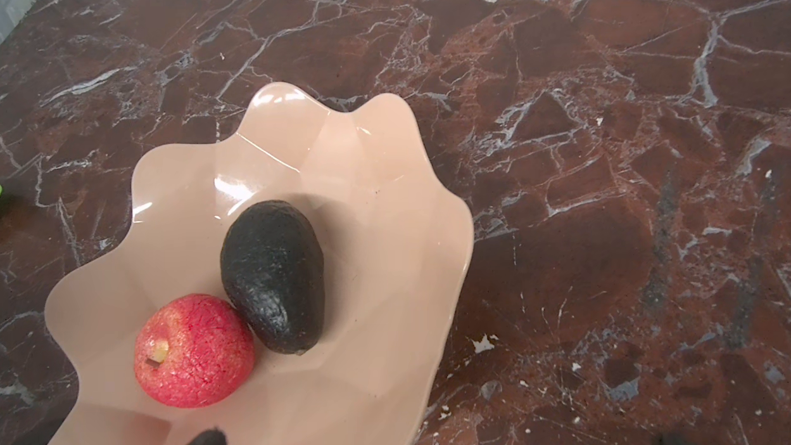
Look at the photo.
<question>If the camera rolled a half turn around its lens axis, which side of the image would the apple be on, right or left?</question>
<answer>right</answer>
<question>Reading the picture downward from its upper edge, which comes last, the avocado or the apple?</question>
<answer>the apple</answer>
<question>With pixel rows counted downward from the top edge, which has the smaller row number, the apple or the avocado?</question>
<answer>the avocado</answer>
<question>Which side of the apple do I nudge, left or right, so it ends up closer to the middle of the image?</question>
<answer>left</answer>
